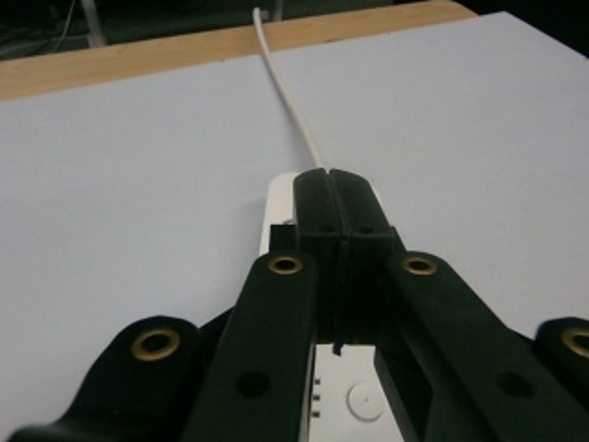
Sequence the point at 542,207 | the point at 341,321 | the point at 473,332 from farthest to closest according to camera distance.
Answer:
the point at 542,207 > the point at 341,321 > the point at 473,332

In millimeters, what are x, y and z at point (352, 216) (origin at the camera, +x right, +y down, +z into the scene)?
(13, -1, 88)

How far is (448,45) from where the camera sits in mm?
473

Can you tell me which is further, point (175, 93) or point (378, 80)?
point (378, 80)

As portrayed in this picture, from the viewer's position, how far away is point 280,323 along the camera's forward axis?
64mm

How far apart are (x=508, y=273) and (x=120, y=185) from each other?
0.870 feet

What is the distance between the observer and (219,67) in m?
0.396

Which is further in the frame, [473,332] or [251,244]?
[251,244]

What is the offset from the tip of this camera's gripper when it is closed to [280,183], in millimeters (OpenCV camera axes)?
(-20, -26, 139)

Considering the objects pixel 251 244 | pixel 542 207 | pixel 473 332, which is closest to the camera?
pixel 473 332

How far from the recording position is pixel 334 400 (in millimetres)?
165

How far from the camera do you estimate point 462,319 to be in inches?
2.49

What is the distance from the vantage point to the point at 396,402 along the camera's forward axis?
0.078 meters

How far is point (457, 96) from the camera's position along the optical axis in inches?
15.51

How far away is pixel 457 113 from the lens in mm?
373

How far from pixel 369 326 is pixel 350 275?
0.014 meters

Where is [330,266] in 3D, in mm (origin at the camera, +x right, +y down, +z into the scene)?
(8, 10, 84)

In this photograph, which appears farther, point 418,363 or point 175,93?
point 175,93

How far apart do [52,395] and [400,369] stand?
180 mm

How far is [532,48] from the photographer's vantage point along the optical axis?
48.9cm

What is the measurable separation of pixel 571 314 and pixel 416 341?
0.229 meters

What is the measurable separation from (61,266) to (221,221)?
0.096 m

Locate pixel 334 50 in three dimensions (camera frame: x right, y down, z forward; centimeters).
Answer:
(4.3, -18.7, 43.8)

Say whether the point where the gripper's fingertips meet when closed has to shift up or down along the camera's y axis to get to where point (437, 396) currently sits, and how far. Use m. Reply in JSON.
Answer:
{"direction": "down", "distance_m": 0.024}

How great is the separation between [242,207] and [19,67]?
0.293 m

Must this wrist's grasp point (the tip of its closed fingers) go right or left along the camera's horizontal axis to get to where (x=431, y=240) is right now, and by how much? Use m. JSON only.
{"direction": "right", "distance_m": 0.081}

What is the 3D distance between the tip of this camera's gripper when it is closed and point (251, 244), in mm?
147
